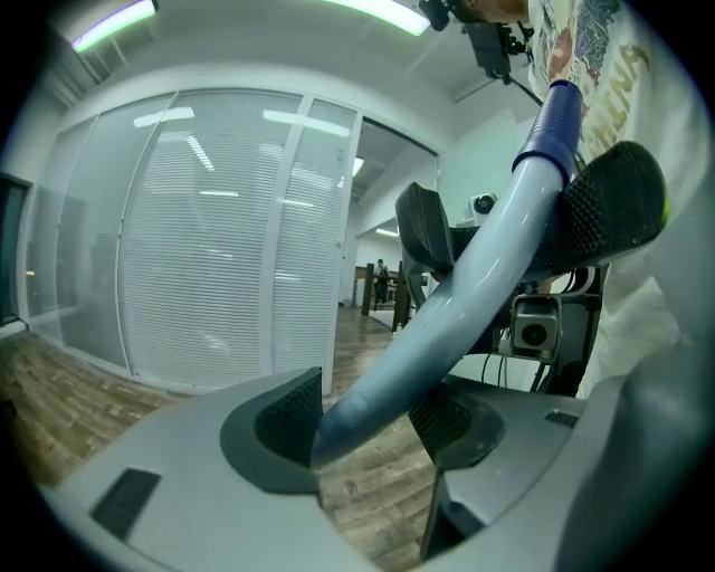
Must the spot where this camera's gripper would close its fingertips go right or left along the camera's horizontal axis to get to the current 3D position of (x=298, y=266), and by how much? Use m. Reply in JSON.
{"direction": "left", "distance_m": 0.455}

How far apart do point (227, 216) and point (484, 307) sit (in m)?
1.38

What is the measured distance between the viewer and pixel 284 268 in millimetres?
1114

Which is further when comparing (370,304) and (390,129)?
(370,304)

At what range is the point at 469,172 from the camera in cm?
123.0

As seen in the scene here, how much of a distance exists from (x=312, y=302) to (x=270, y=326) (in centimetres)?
35.0

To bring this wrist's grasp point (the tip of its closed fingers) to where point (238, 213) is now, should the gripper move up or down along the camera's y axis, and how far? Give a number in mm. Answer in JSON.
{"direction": "up", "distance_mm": 539}

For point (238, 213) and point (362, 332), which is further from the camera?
point (362, 332)

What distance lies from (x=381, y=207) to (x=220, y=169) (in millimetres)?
3438

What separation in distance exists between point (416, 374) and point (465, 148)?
80.82 inches

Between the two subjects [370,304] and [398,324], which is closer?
[398,324]

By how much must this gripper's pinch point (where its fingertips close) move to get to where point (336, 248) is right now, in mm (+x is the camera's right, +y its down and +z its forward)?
(-196, -327, 1135)

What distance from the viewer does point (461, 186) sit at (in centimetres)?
132.5

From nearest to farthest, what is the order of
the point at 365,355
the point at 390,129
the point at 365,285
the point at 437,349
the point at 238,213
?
the point at 437,349 < the point at 238,213 < the point at 390,129 < the point at 365,355 < the point at 365,285

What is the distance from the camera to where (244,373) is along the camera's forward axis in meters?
1.05

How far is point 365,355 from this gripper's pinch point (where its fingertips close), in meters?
2.21

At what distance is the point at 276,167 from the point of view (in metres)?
1.00

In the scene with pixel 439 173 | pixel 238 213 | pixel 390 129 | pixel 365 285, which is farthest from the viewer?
pixel 365 285

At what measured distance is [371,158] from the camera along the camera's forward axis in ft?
10.46

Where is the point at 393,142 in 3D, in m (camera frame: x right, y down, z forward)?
(0.608, -2.723, 2.628)

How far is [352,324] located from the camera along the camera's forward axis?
344.9 centimetres

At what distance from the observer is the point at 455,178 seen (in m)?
1.39

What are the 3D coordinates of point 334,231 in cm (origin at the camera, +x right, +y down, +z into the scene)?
(-20.5, -39.9, 122.5)

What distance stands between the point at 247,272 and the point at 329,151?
1.12 metres

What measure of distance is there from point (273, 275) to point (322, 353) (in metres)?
0.71

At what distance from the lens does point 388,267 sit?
491.9 centimetres

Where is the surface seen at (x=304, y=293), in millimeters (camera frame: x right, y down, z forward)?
(-416, 61, 1185)
